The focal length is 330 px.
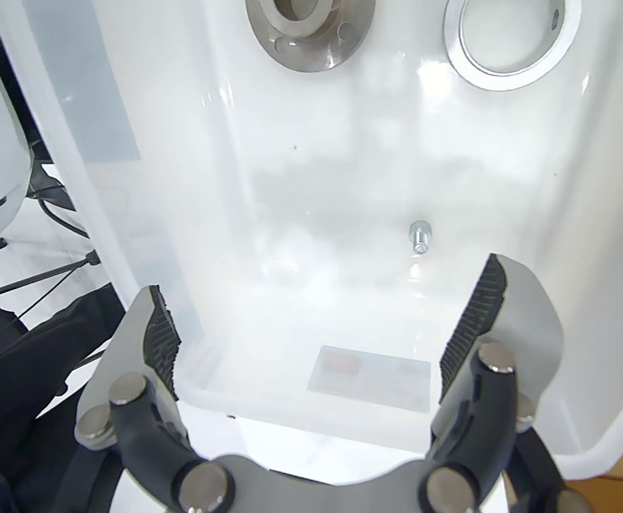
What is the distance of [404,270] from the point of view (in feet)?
0.673

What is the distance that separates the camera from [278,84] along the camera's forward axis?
0.167 metres

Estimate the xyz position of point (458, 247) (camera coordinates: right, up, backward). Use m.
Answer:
(0.084, 0.005, -0.186)

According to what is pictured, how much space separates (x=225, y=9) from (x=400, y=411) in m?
0.206

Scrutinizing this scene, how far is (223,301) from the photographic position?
0.214 m

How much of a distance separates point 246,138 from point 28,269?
180.2 centimetres

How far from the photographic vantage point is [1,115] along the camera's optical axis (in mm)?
242

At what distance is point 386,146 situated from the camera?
0.168m

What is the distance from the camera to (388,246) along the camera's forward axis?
7.84 inches

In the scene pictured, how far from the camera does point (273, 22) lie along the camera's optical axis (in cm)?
13.1

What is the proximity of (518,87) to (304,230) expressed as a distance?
13.4 cm

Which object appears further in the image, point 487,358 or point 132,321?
point 132,321

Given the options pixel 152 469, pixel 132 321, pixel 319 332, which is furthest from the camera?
pixel 319 332

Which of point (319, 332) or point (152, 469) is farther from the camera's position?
point (319, 332)

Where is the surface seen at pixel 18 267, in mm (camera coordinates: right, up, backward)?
(-1334, -52, -1503)

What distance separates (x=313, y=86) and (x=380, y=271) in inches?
4.45

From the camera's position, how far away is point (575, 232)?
16.2 cm
